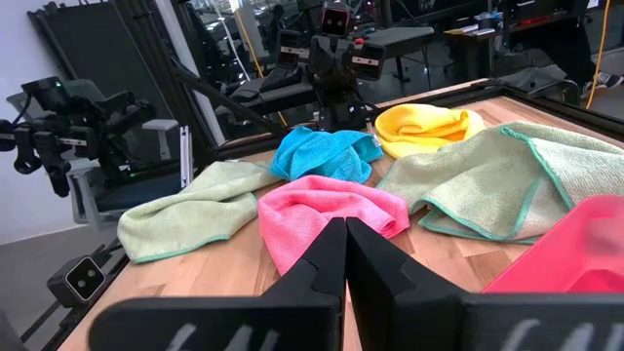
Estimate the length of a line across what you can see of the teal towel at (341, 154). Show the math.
True size ≈ 18.8 cm
Opposite edges: (276, 153), (381, 156)
Size in the image = √((381 - 276)² + (156 - 153)²) = 105 px
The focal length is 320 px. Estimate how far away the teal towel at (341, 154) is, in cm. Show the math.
Depth = focal length · true size / size in the image = 320 · 18.8 / 105 = 57.3 cm
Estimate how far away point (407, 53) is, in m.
1.061
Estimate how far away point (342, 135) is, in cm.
56.3
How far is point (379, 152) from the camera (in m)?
0.562
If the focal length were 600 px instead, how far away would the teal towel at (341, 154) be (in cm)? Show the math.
Depth = focal length · true size / size in the image = 600 · 18.8 / 105 = 107.4 cm
